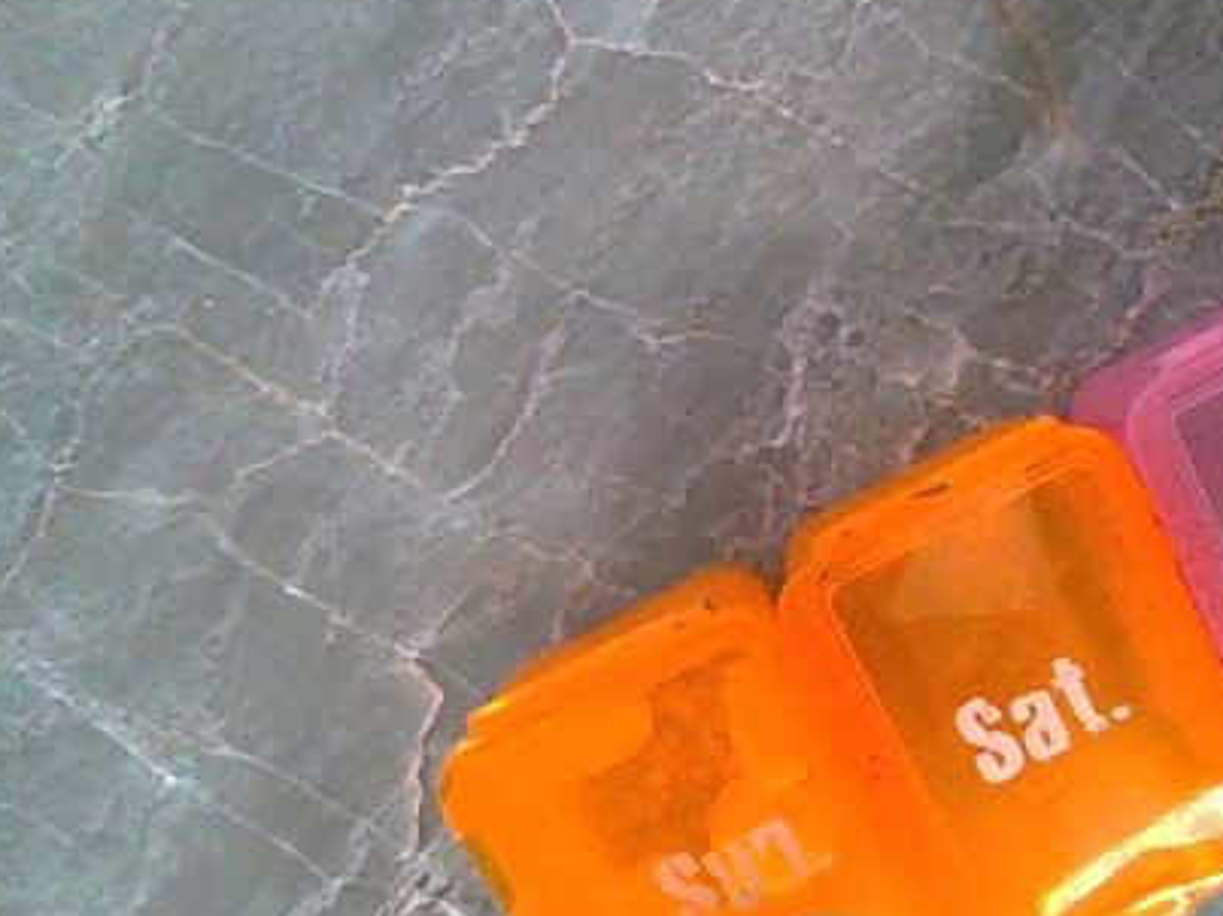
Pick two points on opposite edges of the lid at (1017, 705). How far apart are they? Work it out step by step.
Physical size ~ 2.9 cm
Edges: (851, 781), (1199, 623)
Apparent size = sqrt((1199 - 851)**2 + (781 - 623)**2) = 382 px
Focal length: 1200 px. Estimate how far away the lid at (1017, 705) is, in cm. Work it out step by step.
Depth = focal length * physical size / apparent size = 1200 * 2.9 / 382 = 9.1 cm
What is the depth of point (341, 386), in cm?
10.7
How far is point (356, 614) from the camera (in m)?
0.110
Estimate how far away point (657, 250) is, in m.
0.106
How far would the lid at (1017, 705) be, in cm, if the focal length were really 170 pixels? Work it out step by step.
Depth = focal length * physical size / apparent size = 170 * 2.9 / 382 = 1.3 cm
